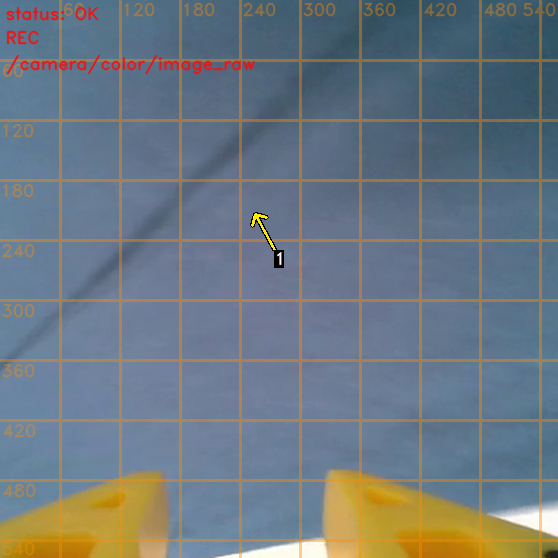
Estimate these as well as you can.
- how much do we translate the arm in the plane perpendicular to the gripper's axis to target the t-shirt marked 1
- right 0.00 m, up 0.03 m
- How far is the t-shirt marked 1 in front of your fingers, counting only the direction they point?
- roughly 0.08 m
